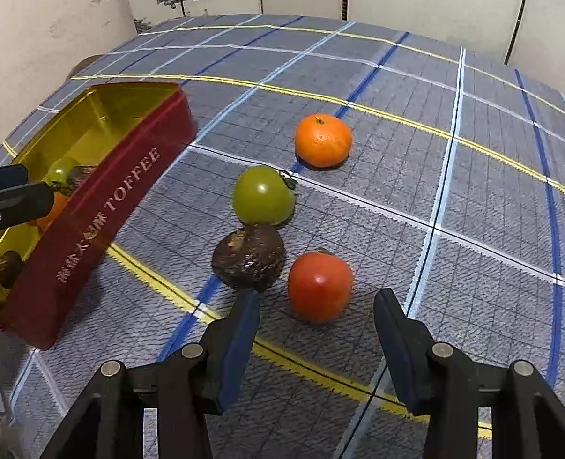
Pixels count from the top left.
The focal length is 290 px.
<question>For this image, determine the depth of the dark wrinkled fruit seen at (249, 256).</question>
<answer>136mm, roughly.</answer>
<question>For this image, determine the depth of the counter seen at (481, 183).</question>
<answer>181mm, roughly.</answer>
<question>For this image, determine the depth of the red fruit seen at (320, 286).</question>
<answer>125mm, roughly.</answer>
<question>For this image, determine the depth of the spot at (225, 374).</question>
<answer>73mm, roughly.</answer>
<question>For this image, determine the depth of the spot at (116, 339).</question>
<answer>143mm, roughly.</answer>
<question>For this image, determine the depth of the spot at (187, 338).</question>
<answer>143mm, roughly.</answer>
